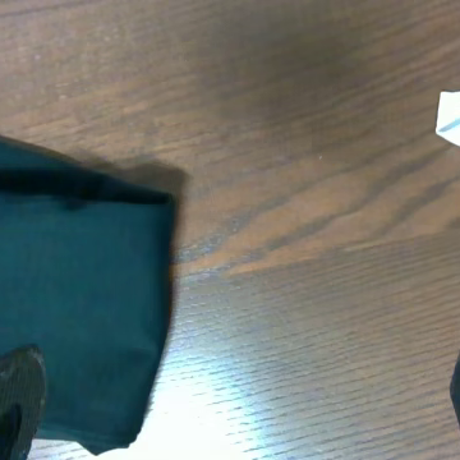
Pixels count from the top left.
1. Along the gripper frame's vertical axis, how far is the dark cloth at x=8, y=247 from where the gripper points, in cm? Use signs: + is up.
-4.0
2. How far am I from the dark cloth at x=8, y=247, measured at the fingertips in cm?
20.5
